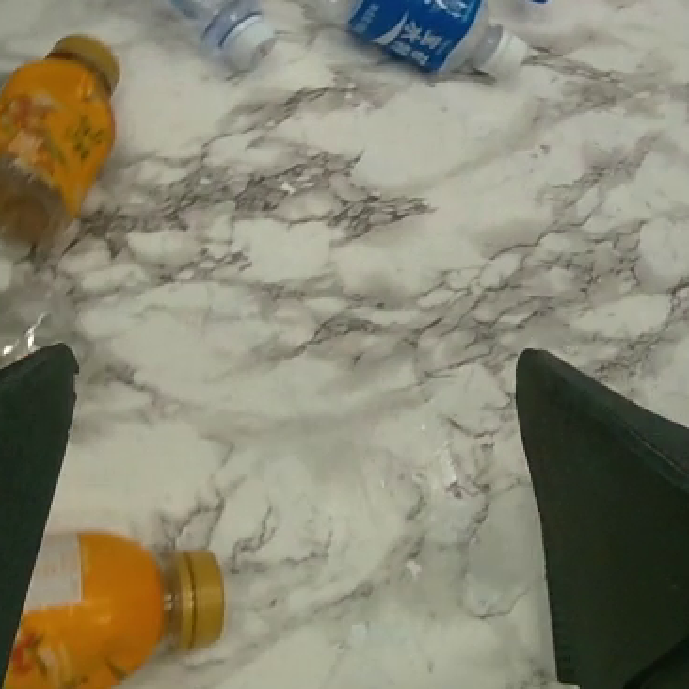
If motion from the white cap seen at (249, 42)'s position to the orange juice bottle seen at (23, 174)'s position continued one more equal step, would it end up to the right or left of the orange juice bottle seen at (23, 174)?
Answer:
left
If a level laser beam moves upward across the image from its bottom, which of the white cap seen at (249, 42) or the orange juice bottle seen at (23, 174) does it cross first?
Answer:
the orange juice bottle
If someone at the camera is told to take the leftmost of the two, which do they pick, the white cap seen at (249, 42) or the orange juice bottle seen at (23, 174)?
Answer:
the orange juice bottle
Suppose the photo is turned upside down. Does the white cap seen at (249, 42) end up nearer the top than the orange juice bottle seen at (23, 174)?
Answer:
no
